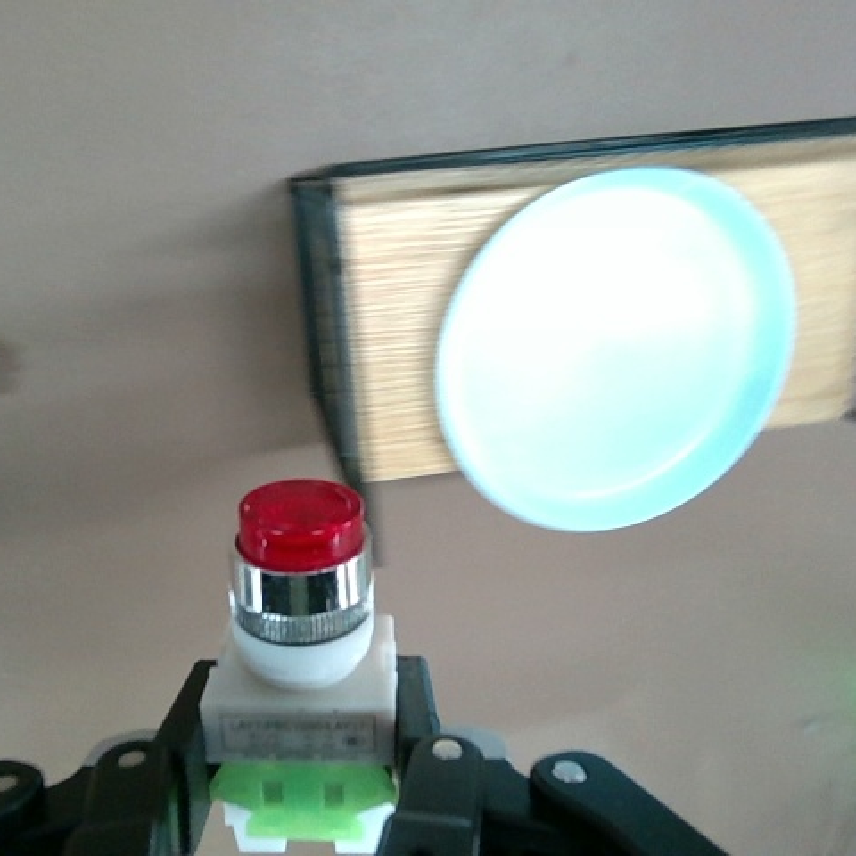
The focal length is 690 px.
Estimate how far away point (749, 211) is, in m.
0.329
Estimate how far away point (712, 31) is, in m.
0.465
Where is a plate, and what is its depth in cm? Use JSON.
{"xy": [619, 330], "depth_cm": 35.5}
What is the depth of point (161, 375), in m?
0.490
